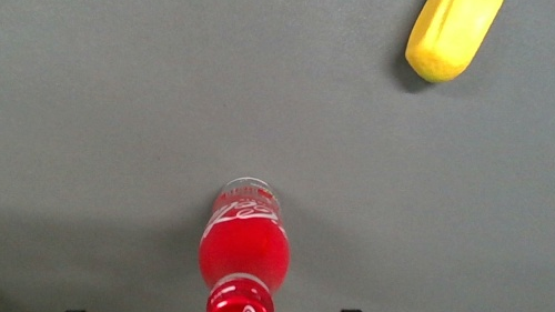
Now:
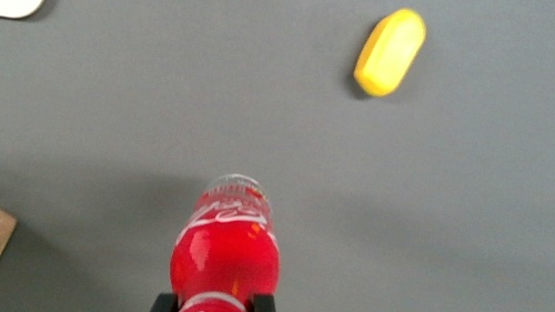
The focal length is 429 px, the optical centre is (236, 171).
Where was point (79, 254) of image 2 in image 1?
[34, 307]
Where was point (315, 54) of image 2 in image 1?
[351, 32]
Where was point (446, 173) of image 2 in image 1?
[533, 192]
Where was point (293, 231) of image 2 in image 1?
[324, 274]
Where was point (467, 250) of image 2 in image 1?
out of view
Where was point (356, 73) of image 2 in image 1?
[410, 51]
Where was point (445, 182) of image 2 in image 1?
[531, 205]
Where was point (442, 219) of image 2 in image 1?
[529, 256]
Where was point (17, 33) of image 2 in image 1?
out of view
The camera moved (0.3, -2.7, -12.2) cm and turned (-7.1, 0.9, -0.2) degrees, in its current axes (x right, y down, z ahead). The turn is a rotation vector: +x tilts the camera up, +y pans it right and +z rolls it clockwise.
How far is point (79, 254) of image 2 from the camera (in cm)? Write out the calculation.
Match in image 1: (34, 307)
Lens distortion: small
With the camera's turn undone = (34, 307) rotated by (7.1, -0.9, 0.2) degrees = (32, 251)
Shift in x = 32 - 79 = -47 px
Pixels from centre = 32 - 236 = -204 px
Depth = (focal length · move right - pixels from centre · move ahead) / shift = (429 · 0.3 - (-204) · (-12.2)) / (-47) = (128.7 - 2488.8) / (-47) = -2360.1 / (-47) = 50.2 cm
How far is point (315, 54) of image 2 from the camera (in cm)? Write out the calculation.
Match in image 1: (351, 32)
Lens distortion: small
With the camera's turn undone = (351, 32) rotated by (7.1, -0.9, 0.2) degrees = (350, -28)
Shift in y = -28 - 54 = -82 px
Pixels from centre = -28 - 171 = -199 px
Depth = (focal length · move down - pixels from centre · move ahead) / shift = (429 · (-2.7) - (-199) · (-12.2)) / (-82) = (-1158.3 - 2427.8) / (-82) = -3586.1 / (-82) = 43.7 cm
